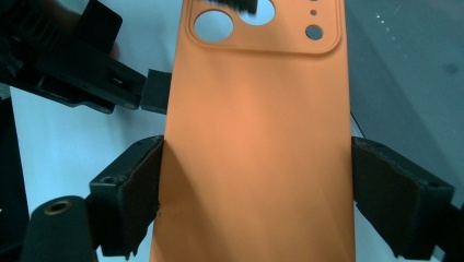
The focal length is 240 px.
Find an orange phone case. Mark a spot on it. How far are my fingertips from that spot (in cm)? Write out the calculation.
Where the fingertips would meet: pixel (250, 144), depth ≈ 11.2 cm
Orange phone case: pixel (256, 186), depth ≈ 7.9 cm
Forward = object depth − fingertip depth = 7.9 − 11.2 = -3.3 cm
Right of the fingertips ≈ -0.1 cm
Down from the fingertips ≈ 1.2 cm
Straight-line distance = √(forward² + right² + down²) = √((-3.3)² + (-0.1)² + 1.2²) = 3.5 cm
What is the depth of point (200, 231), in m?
0.077
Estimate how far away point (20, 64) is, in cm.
10.5
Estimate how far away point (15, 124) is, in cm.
19.8
